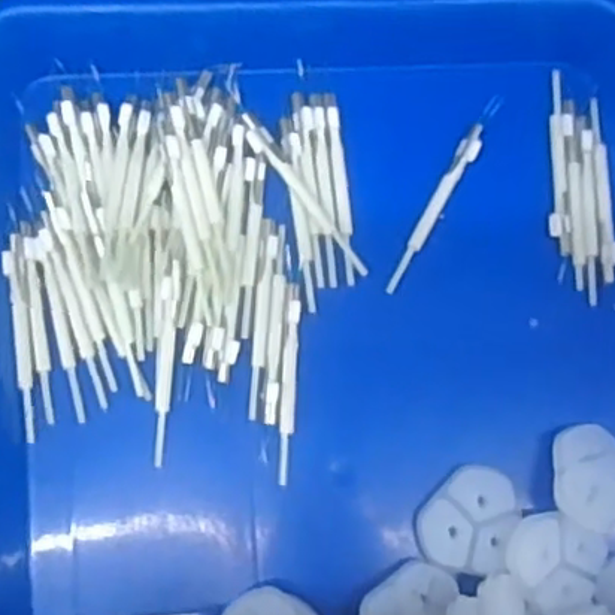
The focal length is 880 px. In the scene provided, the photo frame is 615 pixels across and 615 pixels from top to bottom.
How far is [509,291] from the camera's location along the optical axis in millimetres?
319

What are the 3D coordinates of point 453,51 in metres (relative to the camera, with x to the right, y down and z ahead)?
(0.056, -0.098, 0.340)

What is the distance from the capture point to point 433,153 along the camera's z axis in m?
0.323

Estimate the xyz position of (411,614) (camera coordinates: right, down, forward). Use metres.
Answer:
(0.034, 0.100, 0.282)

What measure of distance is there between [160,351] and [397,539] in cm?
10.4

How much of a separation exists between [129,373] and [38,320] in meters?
0.036

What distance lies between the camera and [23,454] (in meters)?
0.302

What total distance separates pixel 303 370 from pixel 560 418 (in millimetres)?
94

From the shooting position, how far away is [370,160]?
1.057ft

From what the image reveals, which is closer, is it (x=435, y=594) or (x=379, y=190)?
(x=435, y=594)

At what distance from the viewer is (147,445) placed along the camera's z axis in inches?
12.07

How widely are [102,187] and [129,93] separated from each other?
1.53 inches

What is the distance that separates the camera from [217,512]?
0.303 meters

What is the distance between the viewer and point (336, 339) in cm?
31.2

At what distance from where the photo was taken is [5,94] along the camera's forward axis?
313 millimetres

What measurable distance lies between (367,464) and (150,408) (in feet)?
0.255

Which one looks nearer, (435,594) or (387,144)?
(435,594)

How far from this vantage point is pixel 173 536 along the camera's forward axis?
0.991 ft

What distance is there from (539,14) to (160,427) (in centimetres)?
20.4

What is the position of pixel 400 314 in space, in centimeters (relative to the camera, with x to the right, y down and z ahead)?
(3.4, 0.2, 31.6)
